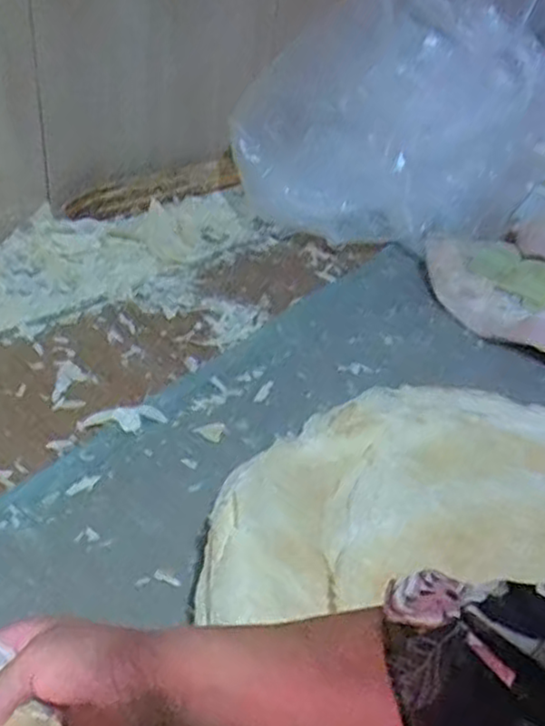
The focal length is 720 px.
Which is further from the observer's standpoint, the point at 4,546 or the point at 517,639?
the point at 4,546

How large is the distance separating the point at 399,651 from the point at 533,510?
0.303 m

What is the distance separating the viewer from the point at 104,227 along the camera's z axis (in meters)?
1.002

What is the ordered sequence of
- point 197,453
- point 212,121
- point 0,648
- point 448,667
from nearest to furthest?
point 448,667
point 0,648
point 197,453
point 212,121

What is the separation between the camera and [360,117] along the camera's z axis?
110.9cm

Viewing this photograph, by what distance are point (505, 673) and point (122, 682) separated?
19.7cm

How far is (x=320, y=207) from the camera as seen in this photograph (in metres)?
1.051

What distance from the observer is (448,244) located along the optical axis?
102.2 centimetres

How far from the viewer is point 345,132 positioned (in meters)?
1.055

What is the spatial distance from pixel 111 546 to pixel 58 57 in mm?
669

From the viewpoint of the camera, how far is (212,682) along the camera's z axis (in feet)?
1.206

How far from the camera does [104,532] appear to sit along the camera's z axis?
58.6cm

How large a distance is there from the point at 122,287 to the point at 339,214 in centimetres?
34.2

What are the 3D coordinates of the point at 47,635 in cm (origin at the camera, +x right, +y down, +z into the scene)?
(-12.7, 15.3, 39.4)

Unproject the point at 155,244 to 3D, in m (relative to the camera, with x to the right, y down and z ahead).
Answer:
(-0.163, -0.164, 1.010)

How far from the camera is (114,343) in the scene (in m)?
0.813

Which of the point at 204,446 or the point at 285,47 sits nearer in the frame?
the point at 204,446

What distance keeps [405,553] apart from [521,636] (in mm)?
227

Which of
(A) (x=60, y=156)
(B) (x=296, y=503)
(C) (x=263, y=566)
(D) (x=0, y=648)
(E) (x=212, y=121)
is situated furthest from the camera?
(E) (x=212, y=121)

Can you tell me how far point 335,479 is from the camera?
0.619 m

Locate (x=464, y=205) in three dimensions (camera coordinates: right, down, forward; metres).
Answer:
(0.305, -0.249, 1.174)

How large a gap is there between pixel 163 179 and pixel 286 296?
30.7 cm

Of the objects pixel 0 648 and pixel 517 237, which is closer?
pixel 0 648
